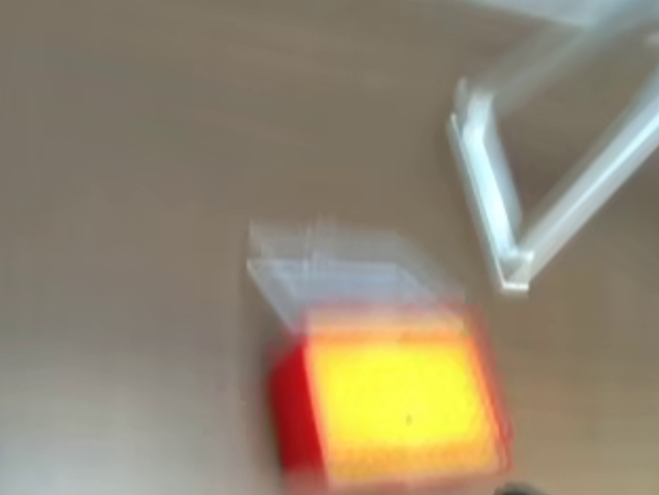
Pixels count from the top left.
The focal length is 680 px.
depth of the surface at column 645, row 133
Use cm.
Roughly 47.1 centimeters.
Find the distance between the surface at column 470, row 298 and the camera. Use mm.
Roughly 563 millimeters.
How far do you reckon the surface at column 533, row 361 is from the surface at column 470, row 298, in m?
Roughly 0.066 meters.
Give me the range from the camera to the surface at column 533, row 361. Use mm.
Roughly 562 millimeters.
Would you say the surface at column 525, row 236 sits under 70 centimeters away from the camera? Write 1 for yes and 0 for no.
1
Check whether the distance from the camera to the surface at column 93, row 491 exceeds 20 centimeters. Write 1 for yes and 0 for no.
1
